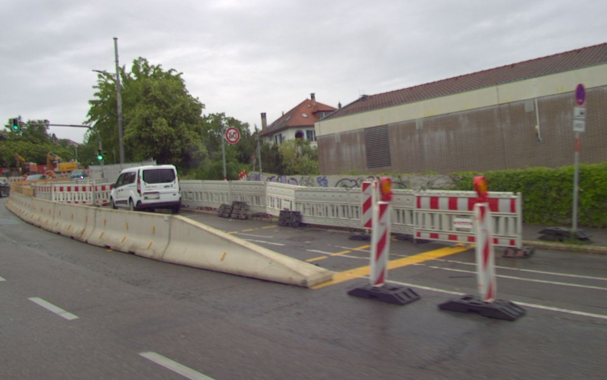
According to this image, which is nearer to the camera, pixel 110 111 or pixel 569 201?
pixel 569 201

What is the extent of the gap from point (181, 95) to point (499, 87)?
22161mm

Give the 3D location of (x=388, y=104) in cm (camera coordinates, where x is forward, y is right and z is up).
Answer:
(2653, 468, 457)

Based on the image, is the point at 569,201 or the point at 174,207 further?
the point at 174,207

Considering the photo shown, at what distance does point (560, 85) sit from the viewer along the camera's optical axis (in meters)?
19.3

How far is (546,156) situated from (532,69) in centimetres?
542

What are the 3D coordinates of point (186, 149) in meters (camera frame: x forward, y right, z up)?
(32.19, -7.88, 2.69)

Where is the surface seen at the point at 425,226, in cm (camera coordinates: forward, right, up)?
(1014, 253, -72)

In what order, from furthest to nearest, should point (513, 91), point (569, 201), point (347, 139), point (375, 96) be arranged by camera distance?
point (375, 96) > point (347, 139) > point (513, 91) > point (569, 201)

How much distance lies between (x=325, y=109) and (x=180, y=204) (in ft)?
167

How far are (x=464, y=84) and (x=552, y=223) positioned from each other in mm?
15227

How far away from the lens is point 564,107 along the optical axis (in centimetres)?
1924

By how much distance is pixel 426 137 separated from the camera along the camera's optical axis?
76.2ft

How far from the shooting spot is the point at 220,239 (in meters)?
7.93

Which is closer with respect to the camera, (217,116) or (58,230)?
(58,230)

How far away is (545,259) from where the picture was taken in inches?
350

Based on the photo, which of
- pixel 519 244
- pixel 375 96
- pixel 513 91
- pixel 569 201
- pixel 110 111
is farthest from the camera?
pixel 110 111

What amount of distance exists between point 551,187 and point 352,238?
468cm

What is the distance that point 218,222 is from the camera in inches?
618

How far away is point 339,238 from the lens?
450 inches

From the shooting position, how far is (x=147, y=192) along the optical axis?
57.2 feet

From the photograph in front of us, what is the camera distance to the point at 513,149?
67.8 feet

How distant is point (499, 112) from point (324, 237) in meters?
12.8
